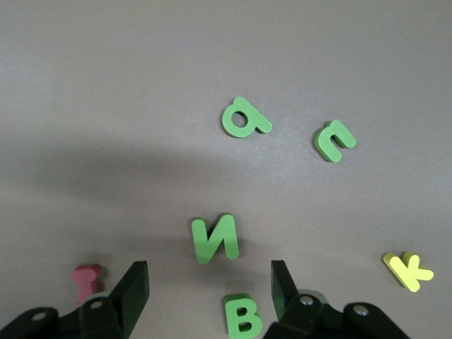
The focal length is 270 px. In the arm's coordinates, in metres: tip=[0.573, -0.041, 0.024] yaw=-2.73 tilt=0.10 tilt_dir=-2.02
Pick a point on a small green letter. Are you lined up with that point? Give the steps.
Small green letter: at (256, 121)
Going straight down, the gripper lands at: (208, 255)
Gap right in the image: about 0.034 m
Gap up in the image: about 0.091 m
Image right, in the arm's axes = (cos(yaw), sin(yaw)) = (cos(-2.73), sin(-2.73)) = (-0.916, -0.400)
Image up, in the arm's axes = (-sin(yaw), cos(yaw)) = (0.400, -0.916)
Move = gap right * image right + gap up * image up = 0.034 * (-0.916, -0.400) + 0.091 * (0.400, -0.916) = (0.005, -0.097) m
New position = tip + move = (0.573, -0.041) + (0.005, -0.097) = (0.578, -0.138) m
Distance to move = sqrt(0.005^2 + (-0.097)^2) = 0.097 m
Lined up (within 0.02 m)? 0.097 >= 0.02, so no
